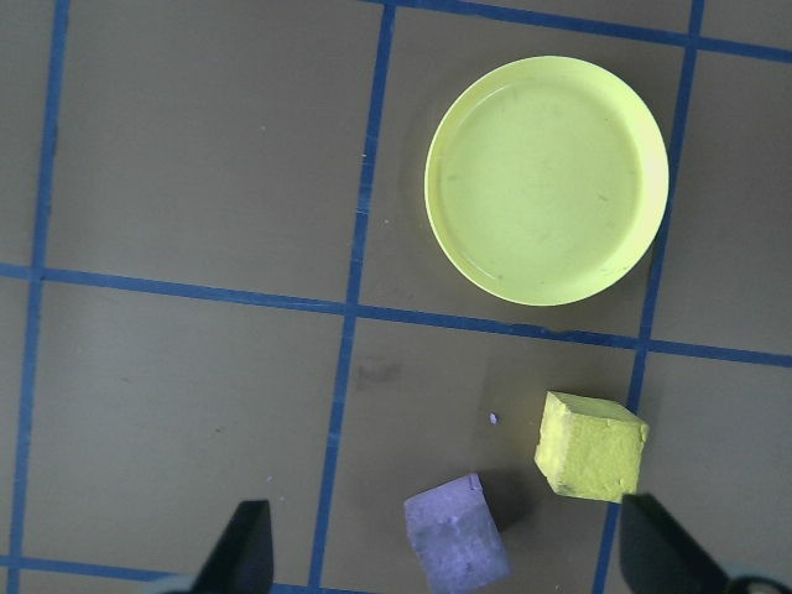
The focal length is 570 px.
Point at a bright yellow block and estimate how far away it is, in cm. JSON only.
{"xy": [592, 439], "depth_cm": 40.6}
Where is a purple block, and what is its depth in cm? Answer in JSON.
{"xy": [454, 538], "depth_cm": 42.2}
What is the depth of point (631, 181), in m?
0.449
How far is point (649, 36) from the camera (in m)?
0.441
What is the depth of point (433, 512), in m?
0.439
